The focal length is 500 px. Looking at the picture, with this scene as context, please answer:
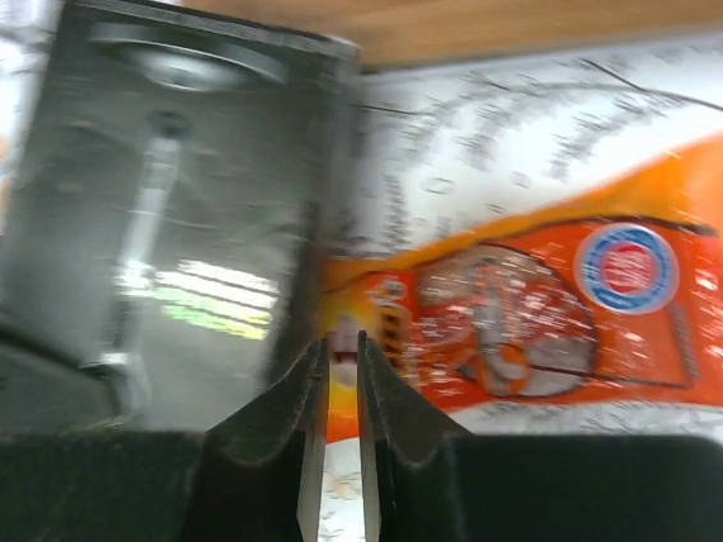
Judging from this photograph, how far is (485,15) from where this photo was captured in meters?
0.170

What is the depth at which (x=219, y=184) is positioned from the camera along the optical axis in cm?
14.9

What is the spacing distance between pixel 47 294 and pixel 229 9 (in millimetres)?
144

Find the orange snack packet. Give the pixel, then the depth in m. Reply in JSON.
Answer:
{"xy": [537, 307], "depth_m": 0.152}

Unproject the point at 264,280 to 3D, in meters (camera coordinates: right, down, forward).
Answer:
(-0.029, 0.003, 0.147)

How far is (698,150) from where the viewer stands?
14.4 centimetres

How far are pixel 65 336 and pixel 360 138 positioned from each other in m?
0.130

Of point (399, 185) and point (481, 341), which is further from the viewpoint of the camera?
point (399, 185)

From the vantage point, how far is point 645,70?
159 mm

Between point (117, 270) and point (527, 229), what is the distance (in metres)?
0.127

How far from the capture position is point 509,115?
179 millimetres

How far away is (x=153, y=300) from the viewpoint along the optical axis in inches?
5.82

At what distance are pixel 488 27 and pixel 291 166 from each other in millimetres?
84

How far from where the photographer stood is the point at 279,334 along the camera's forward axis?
0.147 meters

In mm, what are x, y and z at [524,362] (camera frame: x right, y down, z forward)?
(50, 28, 152)

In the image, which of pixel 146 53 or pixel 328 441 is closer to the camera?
pixel 146 53

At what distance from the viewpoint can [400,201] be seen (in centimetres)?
19.9

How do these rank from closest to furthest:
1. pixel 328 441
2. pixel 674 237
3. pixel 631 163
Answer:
pixel 674 237 → pixel 631 163 → pixel 328 441
